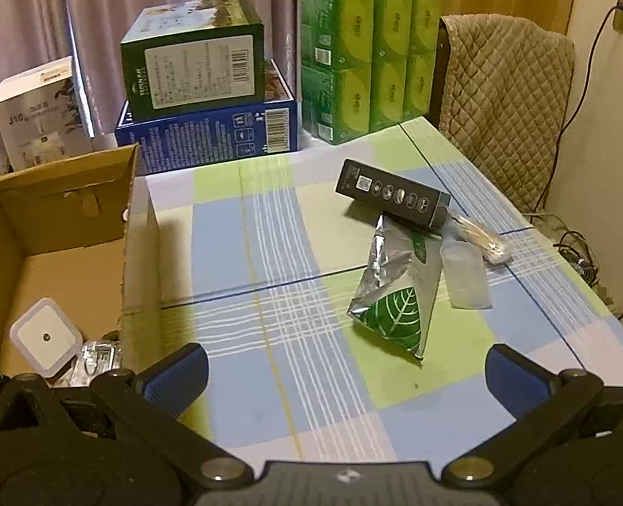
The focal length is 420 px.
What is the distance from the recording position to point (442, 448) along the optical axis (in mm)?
323

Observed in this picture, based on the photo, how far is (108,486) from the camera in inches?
2.07

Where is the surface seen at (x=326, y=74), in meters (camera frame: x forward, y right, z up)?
(0.613, 0.020, 0.276)

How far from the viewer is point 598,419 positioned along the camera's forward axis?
7.2 centimetres

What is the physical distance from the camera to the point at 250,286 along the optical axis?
1.537 ft

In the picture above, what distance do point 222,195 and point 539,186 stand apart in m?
0.87

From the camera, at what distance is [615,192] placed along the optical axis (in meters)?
0.83

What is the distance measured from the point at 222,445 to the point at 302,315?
16.1 centimetres

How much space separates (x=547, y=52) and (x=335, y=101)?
0.59 meters

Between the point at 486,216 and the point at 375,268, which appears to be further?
the point at 486,216

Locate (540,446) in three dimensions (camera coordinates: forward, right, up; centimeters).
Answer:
(6.1, 4.0, -3.5)

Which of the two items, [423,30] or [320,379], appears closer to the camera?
[320,379]

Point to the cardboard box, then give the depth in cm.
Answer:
(47,249), 49.2 cm

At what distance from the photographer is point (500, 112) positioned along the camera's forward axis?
2.853ft

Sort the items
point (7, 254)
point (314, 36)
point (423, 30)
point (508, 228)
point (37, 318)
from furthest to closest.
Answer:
point (423, 30) > point (314, 36) > point (508, 228) > point (7, 254) > point (37, 318)

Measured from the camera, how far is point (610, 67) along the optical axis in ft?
2.43

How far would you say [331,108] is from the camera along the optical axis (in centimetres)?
64.8

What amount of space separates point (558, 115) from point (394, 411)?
92.9 centimetres
